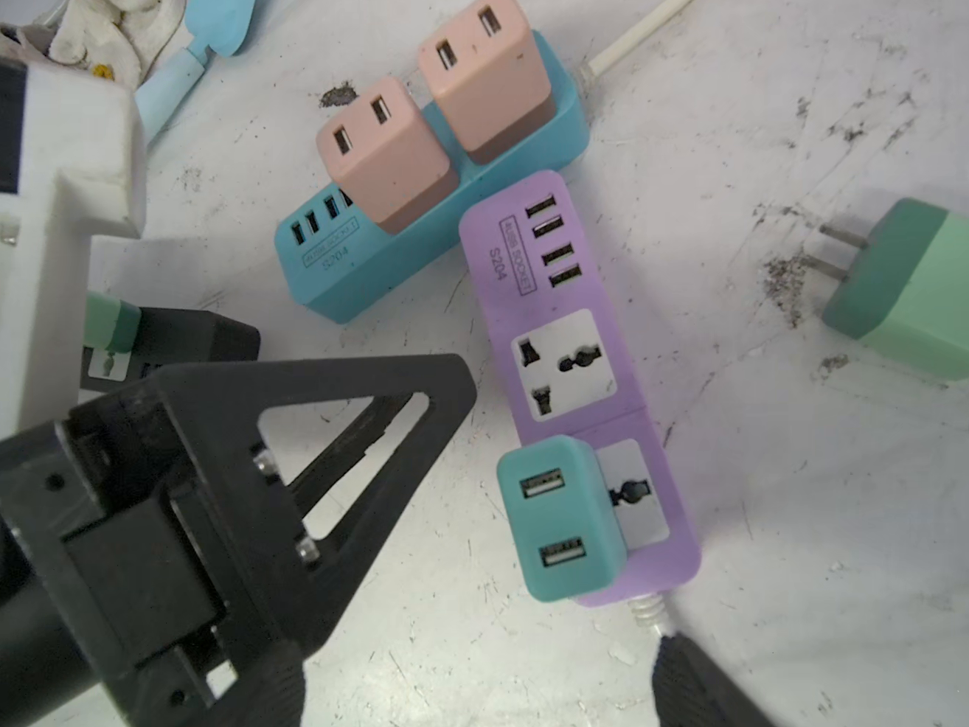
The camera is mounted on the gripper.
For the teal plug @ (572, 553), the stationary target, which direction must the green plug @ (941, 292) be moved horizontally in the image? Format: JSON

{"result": "left"}

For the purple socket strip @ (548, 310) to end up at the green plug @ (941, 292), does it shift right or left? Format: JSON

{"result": "right"}

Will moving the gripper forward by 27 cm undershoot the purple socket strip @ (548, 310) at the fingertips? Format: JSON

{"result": false}

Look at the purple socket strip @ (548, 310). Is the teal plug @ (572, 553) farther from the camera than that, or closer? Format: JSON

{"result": "closer"}

